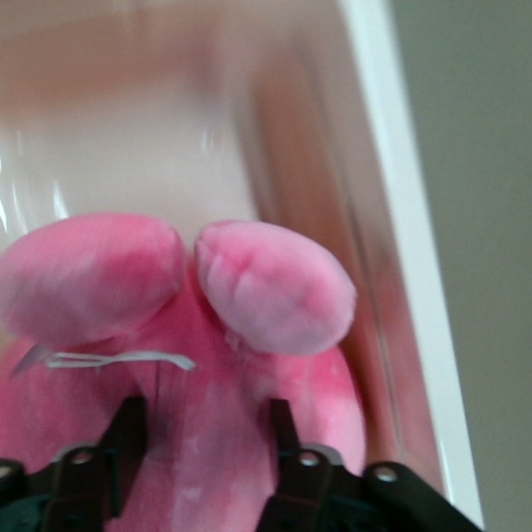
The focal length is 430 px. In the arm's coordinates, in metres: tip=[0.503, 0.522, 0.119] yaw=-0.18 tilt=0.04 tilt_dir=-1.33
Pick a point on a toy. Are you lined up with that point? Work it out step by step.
Toy: at (248, 315)
Where the gripper would land: (209, 423)
Offset right in the image ≈ 0.015 m
Offset up in the image ≈ 0.045 m
Image right, in the arm's axes = (cos(yaw), sin(yaw)) = (cos(-0.18), sin(-0.18)) = (0.984, -0.179)
Image up, in the arm's axes = (-sin(yaw), cos(yaw)) = (0.179, 0.984)
Move = offset right · image right + offset up · image up = 0.015 · (0.984, -0.179) + 0.045 · (0.179, 0.984) = (0.023, 0.042) m
Goal = tip + move = (0.503, 0.522) + (0.023, 0.042) = (0.526, 0.564) m
Length of the move = √(0.023² + 0.042²) = 0.048 m
Lined up (within 0.02 m)? 0.048 ≥ 0.02, so no
